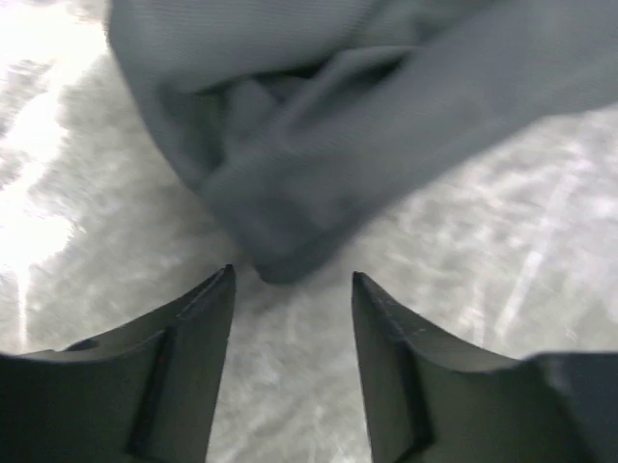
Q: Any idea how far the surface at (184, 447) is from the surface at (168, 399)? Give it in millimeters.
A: 21 mm
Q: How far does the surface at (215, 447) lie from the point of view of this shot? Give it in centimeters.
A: 18.5 cm
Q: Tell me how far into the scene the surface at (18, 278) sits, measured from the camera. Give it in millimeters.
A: 127 mm
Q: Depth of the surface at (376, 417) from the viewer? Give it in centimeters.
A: 10.1 cm
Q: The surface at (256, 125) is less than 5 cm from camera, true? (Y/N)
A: N
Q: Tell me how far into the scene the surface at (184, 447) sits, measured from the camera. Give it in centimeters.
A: 9.5 cm
